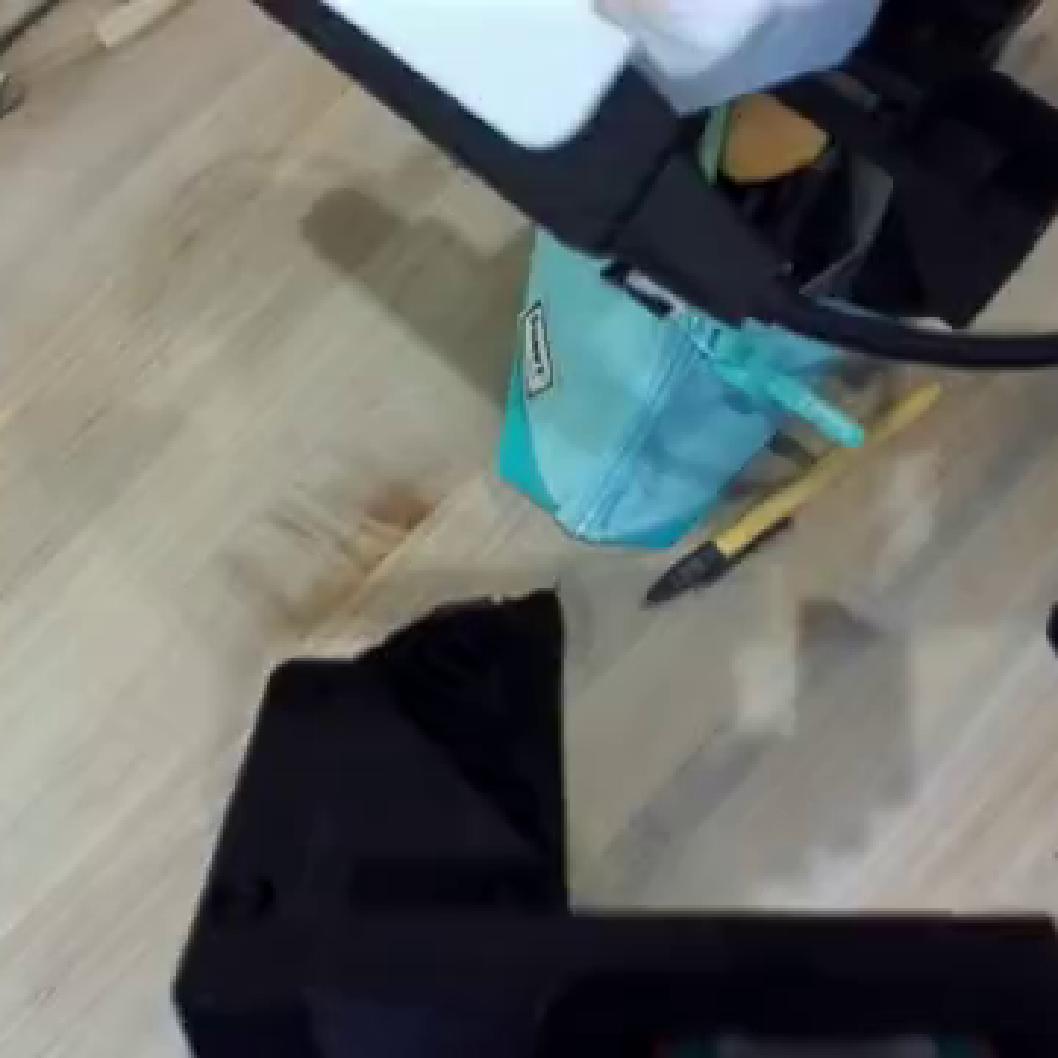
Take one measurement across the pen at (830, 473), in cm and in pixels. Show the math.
Actual size: about 14.7 cm
Opposite edges: (649, 605), (940, 394)
Size in the image = sqrt((940 - 649)^2 + (605 - 394)^2) = 359 px
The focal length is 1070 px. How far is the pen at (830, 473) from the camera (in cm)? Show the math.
Depth = focal length * actual size / size in the image = 1070 * 14.7 / 359 = 43.8 cm
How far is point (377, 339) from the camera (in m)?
0.426
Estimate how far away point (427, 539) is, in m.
0.418
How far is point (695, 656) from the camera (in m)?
0.418
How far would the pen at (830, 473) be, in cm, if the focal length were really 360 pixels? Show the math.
Depth = focal length * actual size / size in the image = 360 * 14.7 / 359 = 14.7 cm
